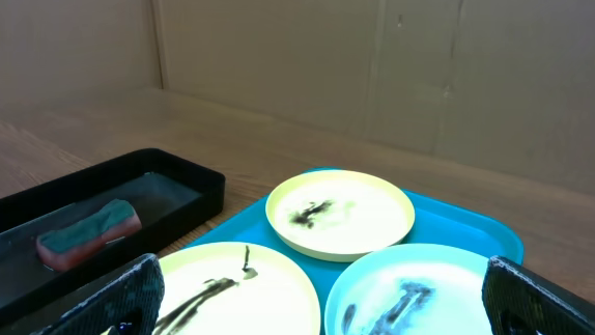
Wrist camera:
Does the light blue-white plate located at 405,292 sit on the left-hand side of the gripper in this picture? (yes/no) No
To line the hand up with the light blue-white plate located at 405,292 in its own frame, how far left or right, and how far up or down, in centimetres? Right: 7.9 centimetres, down: 18.3 centimetres
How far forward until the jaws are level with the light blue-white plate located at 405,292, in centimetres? 16.1 centimetres
